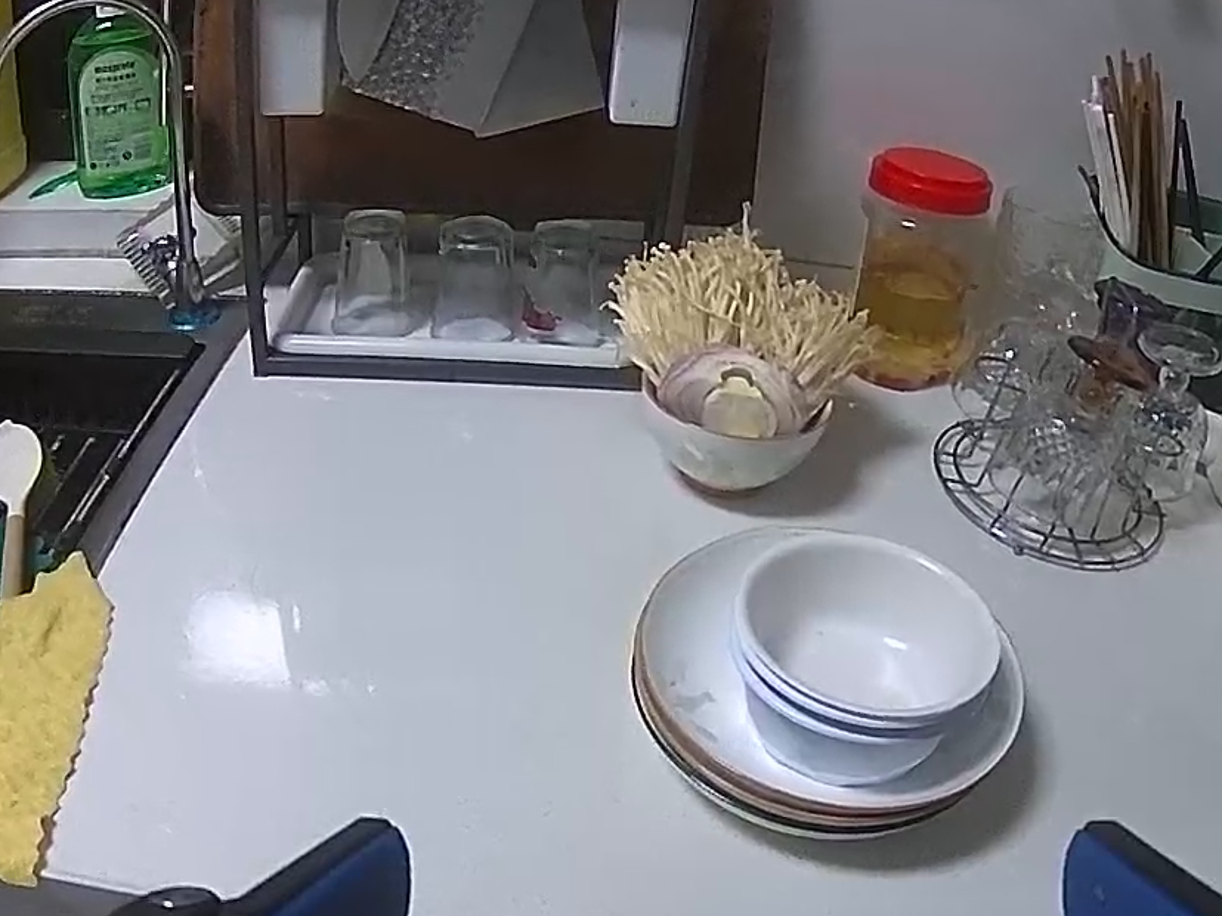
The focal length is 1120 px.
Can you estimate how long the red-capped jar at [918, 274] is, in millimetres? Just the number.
184

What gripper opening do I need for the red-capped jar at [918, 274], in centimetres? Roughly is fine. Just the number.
10

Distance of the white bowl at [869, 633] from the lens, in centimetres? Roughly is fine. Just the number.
55

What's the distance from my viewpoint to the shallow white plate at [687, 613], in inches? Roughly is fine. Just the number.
22

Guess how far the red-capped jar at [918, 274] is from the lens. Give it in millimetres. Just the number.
801

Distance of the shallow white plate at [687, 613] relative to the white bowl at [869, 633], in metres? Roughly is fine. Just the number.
0.09

